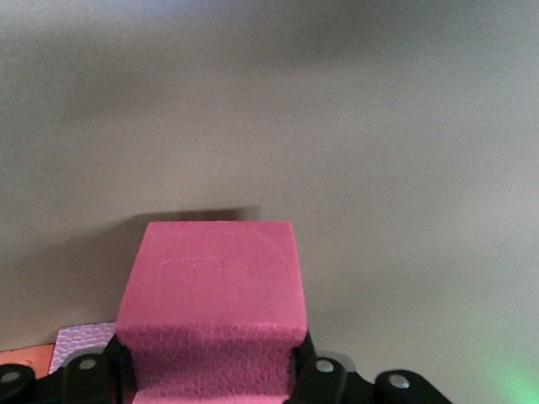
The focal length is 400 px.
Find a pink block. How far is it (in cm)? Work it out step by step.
Position in the image: (211, 322)
Edge pixels: (116, 327), (306, 327)
Size in pixels = 306 - 116 = 190 px
Physical size ≈ 5.8 cm
Distance from the camera = focal length · physical size / size in pixels = 400 · 5.8 / 190 = 12.2 cm
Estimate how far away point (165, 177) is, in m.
0.18
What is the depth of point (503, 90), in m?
0.20
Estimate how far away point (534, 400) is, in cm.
34.5
